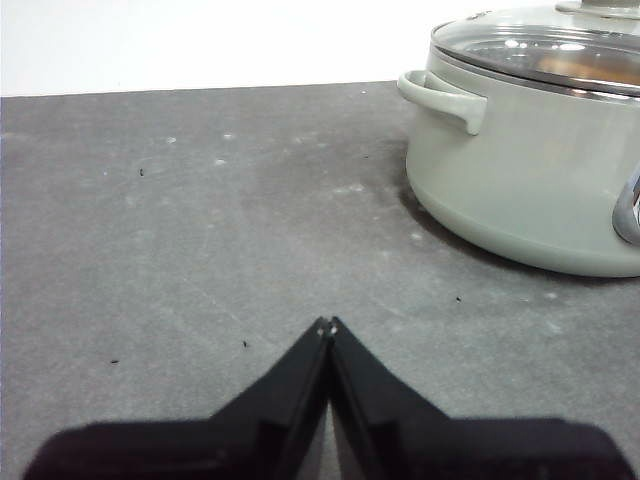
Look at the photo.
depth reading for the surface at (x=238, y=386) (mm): 248
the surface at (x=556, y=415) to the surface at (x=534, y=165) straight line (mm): 148
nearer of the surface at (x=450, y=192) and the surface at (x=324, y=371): surface at (x=324, y=371)
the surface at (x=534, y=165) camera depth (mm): 288
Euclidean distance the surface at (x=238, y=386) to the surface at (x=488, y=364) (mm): 144
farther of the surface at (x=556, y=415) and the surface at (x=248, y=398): surface at (x=556, y=415)
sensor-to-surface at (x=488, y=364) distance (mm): 267
